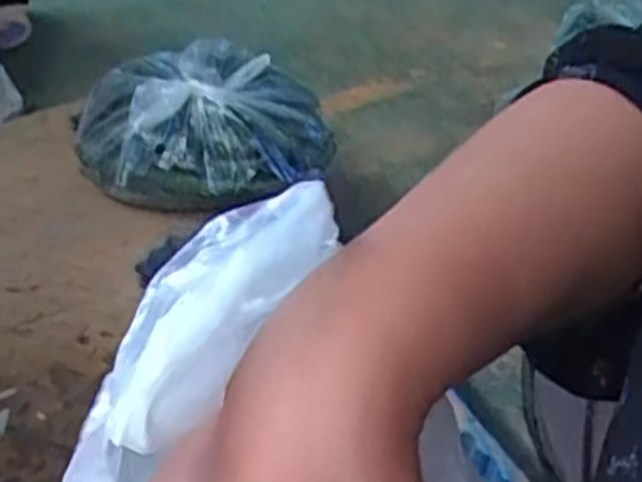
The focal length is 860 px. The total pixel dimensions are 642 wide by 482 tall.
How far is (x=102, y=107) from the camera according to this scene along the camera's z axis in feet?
3.898

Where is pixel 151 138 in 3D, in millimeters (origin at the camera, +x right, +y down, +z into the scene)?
(-208, -126, 1043)

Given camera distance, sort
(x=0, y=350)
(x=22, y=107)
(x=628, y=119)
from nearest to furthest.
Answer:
(x=628, y=119), (x=0, y=350), (x=22, y=107)

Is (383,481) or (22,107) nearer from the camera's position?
(383,481)

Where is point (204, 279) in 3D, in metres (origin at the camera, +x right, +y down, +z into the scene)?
(-0.031, 0.010, 0.227)

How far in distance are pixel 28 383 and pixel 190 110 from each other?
0.373 metres

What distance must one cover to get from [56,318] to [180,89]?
315mm

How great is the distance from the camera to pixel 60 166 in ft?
3.841

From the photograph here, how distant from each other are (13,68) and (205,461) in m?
1.737

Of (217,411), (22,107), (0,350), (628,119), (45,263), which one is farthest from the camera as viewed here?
(22,107)

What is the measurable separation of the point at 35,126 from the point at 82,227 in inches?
10.45

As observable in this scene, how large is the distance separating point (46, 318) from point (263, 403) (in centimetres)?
83.8

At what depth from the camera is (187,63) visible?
1.087 meters

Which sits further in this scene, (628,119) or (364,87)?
(364,87)

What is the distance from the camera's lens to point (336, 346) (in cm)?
21.9

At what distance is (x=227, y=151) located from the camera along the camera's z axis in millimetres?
1040

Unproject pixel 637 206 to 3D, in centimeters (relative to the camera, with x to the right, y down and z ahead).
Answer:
(10.2, -1.1, 28.0)

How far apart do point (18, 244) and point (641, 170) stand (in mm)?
953

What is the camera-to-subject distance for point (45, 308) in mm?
1010

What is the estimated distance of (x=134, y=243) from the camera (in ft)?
3.637

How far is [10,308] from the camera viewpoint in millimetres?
1013

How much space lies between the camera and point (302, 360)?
0.221 m

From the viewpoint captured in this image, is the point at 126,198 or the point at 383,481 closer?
the point at 383,481
